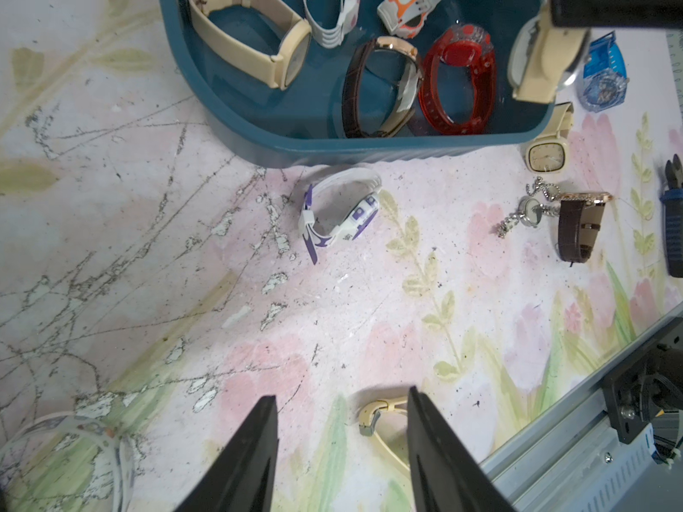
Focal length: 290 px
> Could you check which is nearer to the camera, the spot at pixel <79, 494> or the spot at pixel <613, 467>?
the spot at pixel <79, 494>
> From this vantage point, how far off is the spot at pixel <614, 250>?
341 mm
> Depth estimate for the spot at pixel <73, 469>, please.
144 mm
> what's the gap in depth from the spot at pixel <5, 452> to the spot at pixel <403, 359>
86 mm
